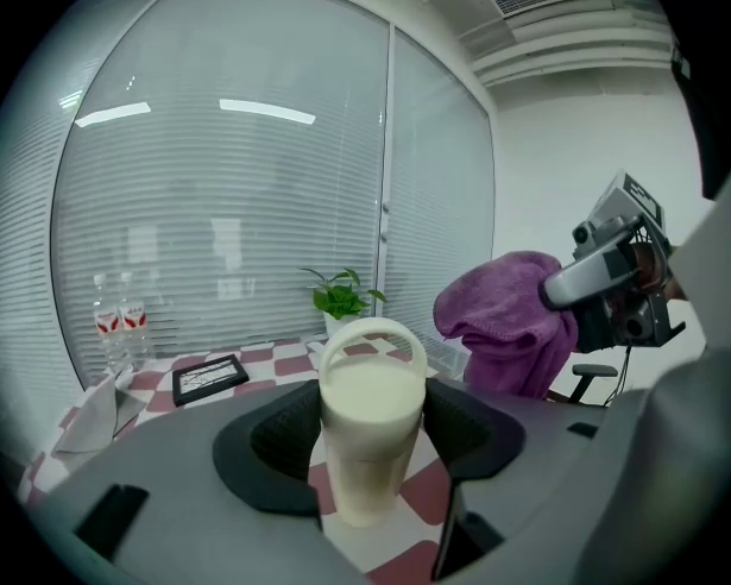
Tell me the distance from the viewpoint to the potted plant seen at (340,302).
About 475 mm.
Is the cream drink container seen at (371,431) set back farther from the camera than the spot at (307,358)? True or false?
False
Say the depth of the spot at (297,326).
About 545 mm from the camera.
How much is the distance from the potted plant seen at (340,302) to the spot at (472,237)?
997 mm
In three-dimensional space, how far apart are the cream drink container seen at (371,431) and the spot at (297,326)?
That's roughly 526 mm.
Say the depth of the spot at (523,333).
The camera is 93 mm from the spot at (523,333).
